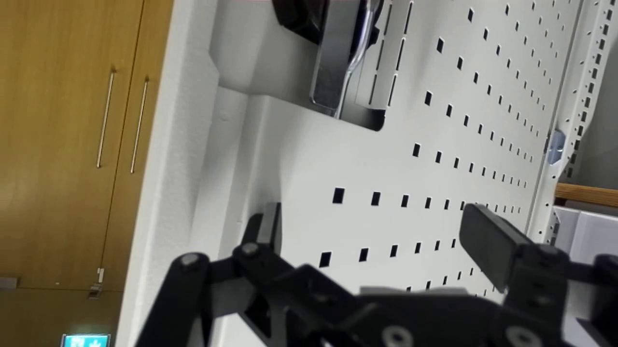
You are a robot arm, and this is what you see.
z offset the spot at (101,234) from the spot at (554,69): 6 ft
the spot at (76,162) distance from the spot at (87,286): 3 ft
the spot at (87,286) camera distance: 8 ft
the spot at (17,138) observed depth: 7 ft
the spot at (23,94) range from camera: 7 ft
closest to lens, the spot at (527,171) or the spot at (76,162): the spot at (527,171)
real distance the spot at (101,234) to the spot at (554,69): 9 ft
